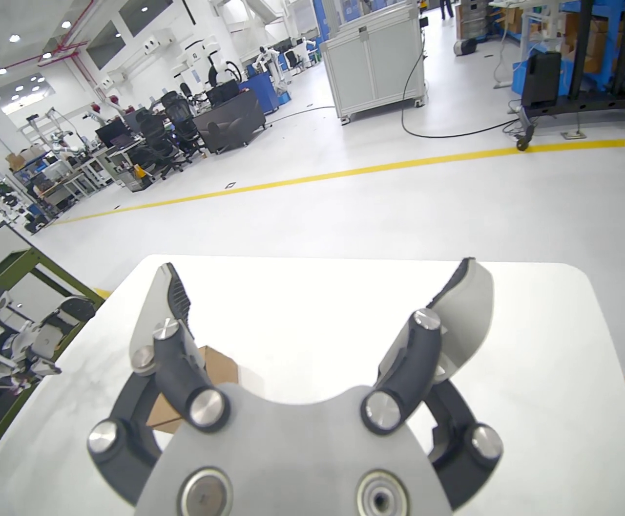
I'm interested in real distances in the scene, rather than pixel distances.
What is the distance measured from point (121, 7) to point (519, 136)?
7936 millimetres

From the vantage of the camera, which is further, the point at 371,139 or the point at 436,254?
the point at 371,139

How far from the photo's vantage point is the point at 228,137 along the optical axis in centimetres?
316.0

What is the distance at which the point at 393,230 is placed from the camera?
126.5 centimetres

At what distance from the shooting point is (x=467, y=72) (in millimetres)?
2798

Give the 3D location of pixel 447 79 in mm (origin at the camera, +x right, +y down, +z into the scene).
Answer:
(1838, -2140, 2783)

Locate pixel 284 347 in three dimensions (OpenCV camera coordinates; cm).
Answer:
(-3.1, 15.6, 36.7)

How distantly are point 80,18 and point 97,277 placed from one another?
21.574 ft

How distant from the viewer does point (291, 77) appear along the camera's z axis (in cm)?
594.8

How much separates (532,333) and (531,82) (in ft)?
6.400

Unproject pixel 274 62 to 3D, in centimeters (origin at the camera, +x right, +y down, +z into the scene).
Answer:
(-64.2, -410.5, 498.0)

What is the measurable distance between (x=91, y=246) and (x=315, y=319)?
338.6cm

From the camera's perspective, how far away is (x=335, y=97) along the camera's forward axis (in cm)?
239.2

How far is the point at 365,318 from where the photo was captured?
351 millimetres

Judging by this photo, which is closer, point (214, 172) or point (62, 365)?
point (62, 365)

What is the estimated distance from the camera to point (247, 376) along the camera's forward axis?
1.161ft

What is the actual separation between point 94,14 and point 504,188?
835.6cm

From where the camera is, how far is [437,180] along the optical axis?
4.750 ft

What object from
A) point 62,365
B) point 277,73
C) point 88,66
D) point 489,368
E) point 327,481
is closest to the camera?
point 327,481

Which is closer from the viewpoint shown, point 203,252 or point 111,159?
point 203,252

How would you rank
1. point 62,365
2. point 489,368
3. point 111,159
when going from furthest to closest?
point 111,159, point 62,365, point 489,368

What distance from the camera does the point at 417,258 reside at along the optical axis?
3.558 feet

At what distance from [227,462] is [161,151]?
4.324 m
